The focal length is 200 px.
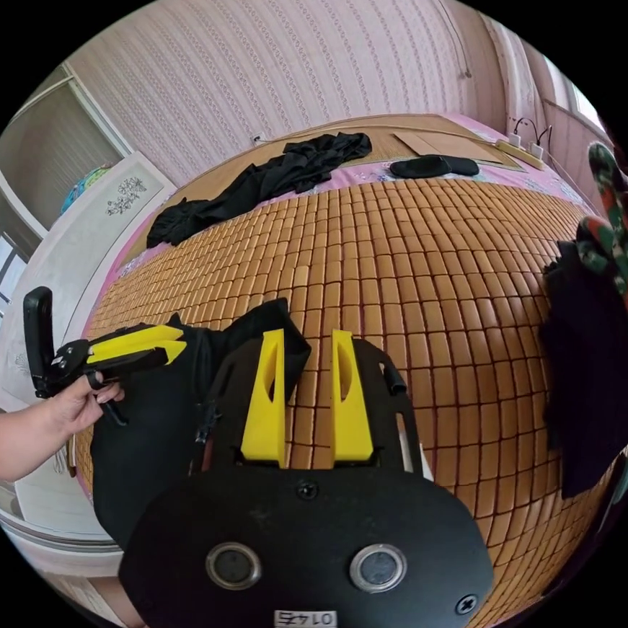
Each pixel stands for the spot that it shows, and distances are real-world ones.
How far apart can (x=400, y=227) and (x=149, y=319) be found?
0.61 meters

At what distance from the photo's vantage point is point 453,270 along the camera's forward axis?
0.799 ft

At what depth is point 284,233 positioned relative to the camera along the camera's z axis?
399mm

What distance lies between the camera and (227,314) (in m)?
0.33

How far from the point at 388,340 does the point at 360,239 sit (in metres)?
0.18

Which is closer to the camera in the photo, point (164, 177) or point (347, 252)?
point (347, 252)

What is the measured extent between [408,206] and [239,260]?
35.4cm

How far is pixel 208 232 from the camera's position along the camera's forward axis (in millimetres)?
551

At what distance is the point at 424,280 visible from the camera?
0.821 feet

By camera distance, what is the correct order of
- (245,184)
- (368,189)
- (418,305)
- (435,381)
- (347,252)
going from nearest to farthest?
(435,381) < (418,305) < (347,252) < (368,189) < (245,184)

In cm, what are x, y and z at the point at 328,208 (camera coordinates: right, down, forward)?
(3.1, -22.5, 40.4)

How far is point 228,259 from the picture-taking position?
0.41m

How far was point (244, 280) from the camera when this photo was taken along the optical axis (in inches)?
14.05

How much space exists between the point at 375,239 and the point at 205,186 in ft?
3.73

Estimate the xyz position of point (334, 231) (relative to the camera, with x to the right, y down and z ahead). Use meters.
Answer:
(0.037, -0.149, 0.352)

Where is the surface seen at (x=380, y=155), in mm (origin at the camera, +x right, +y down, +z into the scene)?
(204, -492, 503)

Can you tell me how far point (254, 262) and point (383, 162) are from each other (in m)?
0.47

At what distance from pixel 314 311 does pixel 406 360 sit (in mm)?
134

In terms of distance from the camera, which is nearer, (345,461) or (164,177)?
(345,461)

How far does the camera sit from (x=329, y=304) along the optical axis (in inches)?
10.77

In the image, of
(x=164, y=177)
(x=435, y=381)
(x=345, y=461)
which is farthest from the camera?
(x=164, y=177)

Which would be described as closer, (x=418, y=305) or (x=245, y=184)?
(x=418, y=305)

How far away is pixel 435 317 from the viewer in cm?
22.0
